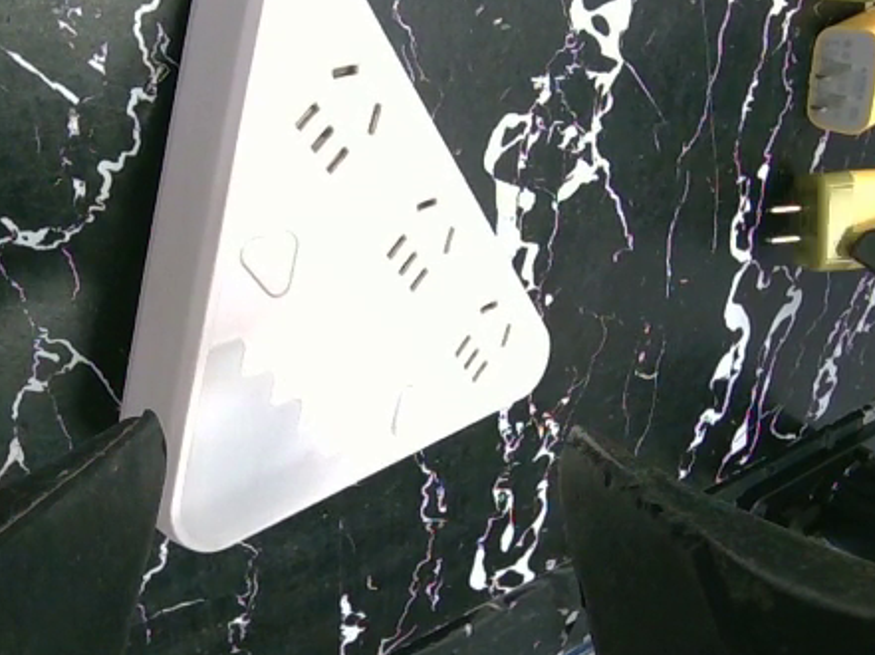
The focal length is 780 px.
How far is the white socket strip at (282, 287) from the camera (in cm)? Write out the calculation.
True size ≈ 10.8 cm
Edges: (179, 82), (375, 472)
Apparent size = sqrt((375 - 179)^2 + (472 - 82)^2) = 436 px
Depth = focal length * true size / apparent size = 780 * 10.8 / 436 = 19.3 cm
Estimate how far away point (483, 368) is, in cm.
22.6
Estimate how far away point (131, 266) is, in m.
0.196
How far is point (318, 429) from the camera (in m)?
0.192
